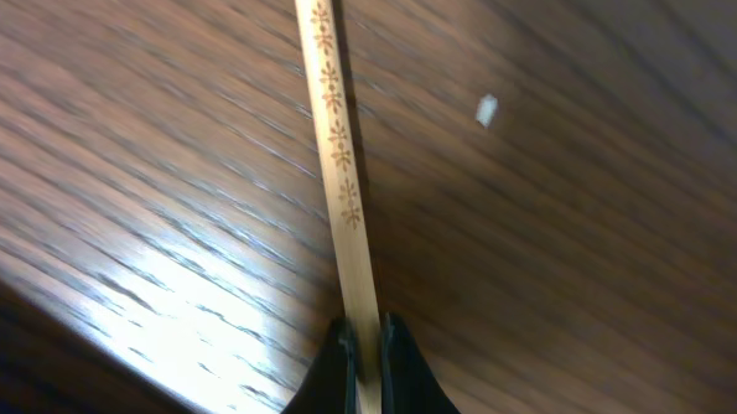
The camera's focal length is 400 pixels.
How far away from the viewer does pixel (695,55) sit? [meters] Its depth is about 0.098 meters.
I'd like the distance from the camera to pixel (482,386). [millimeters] 104 millimeters, roughly.
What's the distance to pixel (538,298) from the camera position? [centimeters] Close to 10.2 centimeters.
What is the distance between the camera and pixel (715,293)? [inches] I'd say 4.1 inches.
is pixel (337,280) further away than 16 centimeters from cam nope
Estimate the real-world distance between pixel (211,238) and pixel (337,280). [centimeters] Estimated: 3.2 centimeters.
